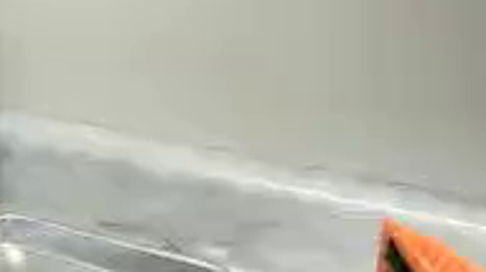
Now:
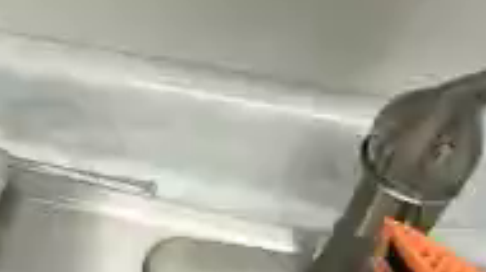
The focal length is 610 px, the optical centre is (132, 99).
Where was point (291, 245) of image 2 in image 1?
out of view
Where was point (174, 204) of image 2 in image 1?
out of view
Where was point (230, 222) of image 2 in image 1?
out of view
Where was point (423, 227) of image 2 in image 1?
out of view
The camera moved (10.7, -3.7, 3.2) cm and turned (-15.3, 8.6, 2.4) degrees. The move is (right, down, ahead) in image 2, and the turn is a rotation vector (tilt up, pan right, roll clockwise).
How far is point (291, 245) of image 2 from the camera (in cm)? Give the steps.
Same point in image 1: out of view, so can't triangulate
Estimated depth ≈ 43.4 cm
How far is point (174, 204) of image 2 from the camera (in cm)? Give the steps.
Same point in image 1: out of view, so can't triangulate
Estimated depth ≈ 46.2 cm
